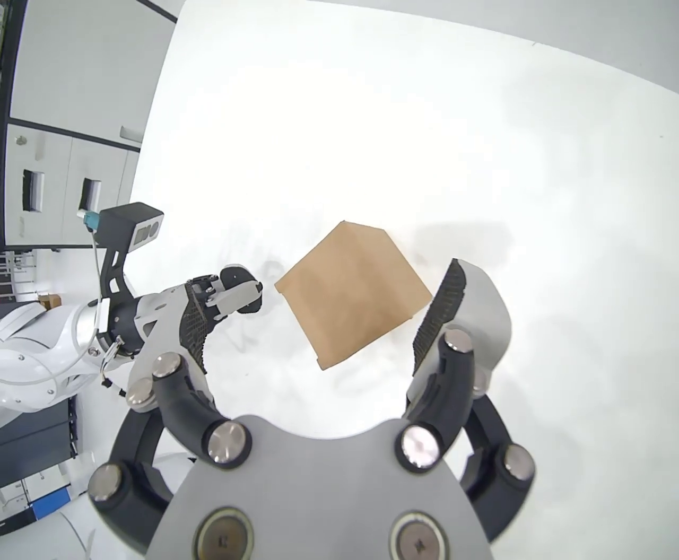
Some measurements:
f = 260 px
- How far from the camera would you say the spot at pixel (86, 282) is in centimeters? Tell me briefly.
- That's 262.8 cm.
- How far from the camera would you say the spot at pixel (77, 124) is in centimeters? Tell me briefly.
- That's 59.4 cm.
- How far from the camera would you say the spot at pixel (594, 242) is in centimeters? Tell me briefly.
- That's 16.0 cm.
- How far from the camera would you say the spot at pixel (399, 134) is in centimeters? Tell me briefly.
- That's 23.1 cm.
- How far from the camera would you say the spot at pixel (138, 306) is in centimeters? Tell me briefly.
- That's 25.5 cm.
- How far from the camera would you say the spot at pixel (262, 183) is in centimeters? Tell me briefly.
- That's 33.0 cm.
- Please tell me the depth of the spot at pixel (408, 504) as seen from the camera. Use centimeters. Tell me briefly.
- 4.7 cm.
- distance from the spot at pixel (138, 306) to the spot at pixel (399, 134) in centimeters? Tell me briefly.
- 30.8 cm
